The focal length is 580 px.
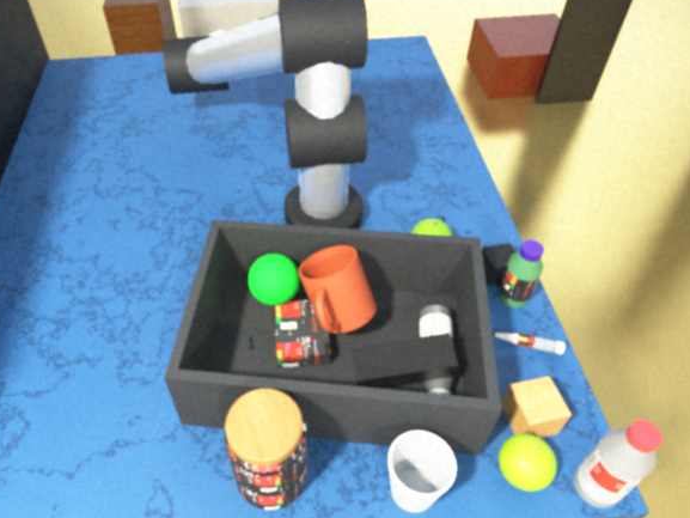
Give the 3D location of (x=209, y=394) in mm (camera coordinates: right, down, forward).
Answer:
(-160, 160, 684)

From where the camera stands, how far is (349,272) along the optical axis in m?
0.75

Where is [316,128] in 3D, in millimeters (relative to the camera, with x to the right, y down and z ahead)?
(-42, -185, 826)

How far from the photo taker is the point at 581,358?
76.78 inches

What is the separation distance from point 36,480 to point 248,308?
355 mm

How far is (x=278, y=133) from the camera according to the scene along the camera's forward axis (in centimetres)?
116.7

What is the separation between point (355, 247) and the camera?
84.0 cm

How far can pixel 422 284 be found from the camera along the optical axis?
35.14 inches

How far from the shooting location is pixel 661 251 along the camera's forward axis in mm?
2272

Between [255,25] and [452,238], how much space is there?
0.44m

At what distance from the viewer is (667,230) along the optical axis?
2.35 meters

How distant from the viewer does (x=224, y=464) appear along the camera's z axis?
2.370 feet

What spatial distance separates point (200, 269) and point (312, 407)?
23.8 cm

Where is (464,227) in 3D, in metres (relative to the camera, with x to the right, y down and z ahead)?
(0.200, -0.053, 1.009)

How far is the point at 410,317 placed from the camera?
87.9 cm

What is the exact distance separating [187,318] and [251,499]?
0.23 m

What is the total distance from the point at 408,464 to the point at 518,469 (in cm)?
12.4
